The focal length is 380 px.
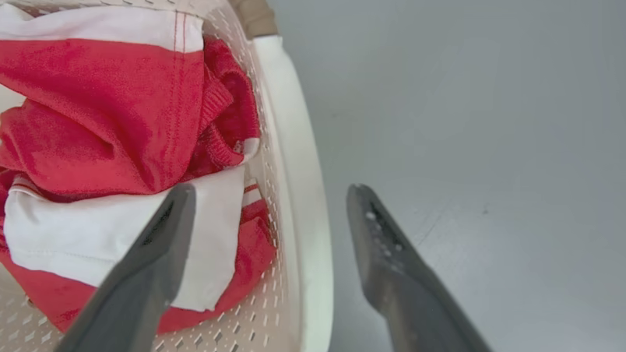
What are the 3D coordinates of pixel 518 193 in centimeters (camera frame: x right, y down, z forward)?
(14.6, 1.2, 29.9)

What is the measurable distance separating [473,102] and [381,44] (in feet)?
0.251

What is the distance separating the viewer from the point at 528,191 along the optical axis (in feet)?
0.985

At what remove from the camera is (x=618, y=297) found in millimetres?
319

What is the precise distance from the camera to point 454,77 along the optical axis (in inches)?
11.42

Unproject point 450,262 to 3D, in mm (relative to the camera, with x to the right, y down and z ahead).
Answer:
(100, 64, 303)

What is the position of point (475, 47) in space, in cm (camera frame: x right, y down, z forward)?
(11.4, -9.2, 29.1)

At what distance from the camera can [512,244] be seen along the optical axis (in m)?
0.304

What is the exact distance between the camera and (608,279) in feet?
1.038

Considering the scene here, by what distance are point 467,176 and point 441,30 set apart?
0.347ft

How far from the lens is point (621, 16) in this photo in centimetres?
30.2

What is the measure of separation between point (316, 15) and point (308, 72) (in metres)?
0.043

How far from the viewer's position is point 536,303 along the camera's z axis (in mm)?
314

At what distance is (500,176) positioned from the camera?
0.297 meters

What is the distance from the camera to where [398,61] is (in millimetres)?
287

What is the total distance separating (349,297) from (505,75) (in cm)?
19.6

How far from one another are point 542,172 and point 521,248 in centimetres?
5.8

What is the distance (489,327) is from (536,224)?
8.6cm
